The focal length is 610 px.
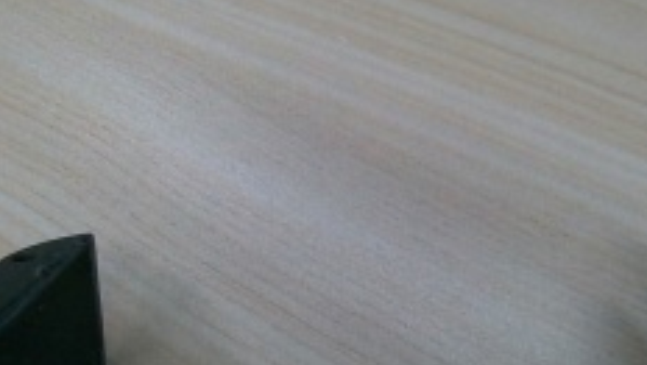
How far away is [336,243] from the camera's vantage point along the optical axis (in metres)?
0.110

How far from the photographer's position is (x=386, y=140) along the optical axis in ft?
0.396

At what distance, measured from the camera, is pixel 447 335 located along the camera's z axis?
3.98 inches

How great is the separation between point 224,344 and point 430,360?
0.113ft

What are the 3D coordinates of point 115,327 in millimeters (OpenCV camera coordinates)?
(-36, 25, 103)

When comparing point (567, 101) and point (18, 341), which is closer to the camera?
point (18, 341)

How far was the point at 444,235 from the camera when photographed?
11.0cm

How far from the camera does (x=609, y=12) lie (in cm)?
13.7

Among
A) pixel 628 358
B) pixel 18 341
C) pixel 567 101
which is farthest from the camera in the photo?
pixel 567 101

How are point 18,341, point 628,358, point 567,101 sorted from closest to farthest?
point 18,341 → point 628,358 → point 567,101

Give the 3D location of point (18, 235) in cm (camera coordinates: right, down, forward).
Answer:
(-5.6, 1.0, 11.0)

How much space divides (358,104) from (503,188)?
0.033m

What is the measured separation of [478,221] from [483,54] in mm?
40

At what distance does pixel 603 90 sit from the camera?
12.7 centimetres

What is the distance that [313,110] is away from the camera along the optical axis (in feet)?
0.407

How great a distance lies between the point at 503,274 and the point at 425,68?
0.156 ft

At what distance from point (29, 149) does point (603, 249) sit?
0.364 ft

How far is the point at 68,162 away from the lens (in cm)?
11.8

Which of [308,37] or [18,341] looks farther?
[308,37]

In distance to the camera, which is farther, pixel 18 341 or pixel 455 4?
pixel 455 4

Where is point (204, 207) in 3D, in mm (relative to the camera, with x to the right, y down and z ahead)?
(-22, 5, 113)

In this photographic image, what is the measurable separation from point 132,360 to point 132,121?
1.92 inches

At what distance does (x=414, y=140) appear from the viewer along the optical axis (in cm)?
12.1
